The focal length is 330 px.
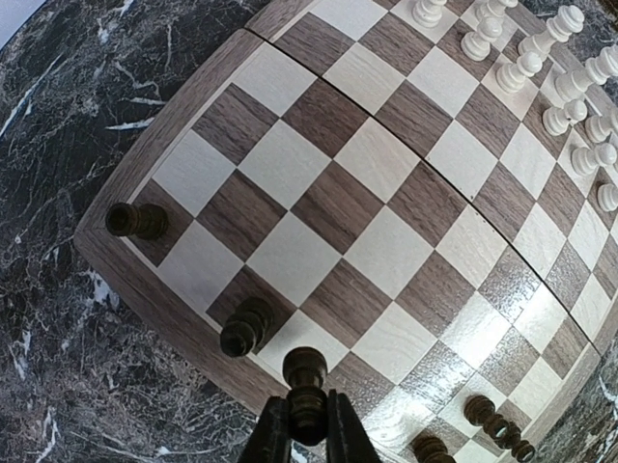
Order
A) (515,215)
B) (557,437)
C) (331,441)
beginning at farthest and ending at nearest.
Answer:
(557,437), (515,215), (331,441)

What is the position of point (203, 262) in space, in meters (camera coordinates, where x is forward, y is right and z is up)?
(0.145, -0.044, -0.014)

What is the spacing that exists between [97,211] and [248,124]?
0.088 m

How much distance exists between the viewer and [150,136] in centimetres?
14.6

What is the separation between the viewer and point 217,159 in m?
0.145

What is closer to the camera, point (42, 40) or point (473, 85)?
point (473, 85)

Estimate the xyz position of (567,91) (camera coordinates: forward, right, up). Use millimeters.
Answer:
(136, 154, 82)

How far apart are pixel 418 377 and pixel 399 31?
174 millimetres

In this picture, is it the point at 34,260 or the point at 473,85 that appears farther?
the point at 34,260

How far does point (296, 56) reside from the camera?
0.477ft

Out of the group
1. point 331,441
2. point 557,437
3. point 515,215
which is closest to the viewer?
point 331,441

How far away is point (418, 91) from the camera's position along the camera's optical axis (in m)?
0.144

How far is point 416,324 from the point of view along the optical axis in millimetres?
142

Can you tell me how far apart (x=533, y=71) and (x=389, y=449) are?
0.203m

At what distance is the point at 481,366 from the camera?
14.1cm

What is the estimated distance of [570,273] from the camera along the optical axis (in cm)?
14.0

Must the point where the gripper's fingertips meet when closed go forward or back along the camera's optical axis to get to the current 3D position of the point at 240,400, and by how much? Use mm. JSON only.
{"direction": "forward", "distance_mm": 51}

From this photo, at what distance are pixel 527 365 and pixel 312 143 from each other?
16.2 cm

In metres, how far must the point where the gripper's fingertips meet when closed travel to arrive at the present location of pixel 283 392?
0.056

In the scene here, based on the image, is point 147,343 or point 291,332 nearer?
point 291,332

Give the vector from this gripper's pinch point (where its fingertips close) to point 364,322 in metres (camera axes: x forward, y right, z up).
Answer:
(0.051, 0.026, 0.014)

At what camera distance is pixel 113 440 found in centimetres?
16.9

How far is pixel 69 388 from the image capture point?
0.170m

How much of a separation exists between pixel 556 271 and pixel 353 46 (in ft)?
0.520

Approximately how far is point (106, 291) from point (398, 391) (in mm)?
169

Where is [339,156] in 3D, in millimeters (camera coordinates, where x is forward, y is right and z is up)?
(144, 17, 34)

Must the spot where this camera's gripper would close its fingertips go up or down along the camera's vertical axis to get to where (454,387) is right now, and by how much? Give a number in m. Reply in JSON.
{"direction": "down", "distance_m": 0.023}
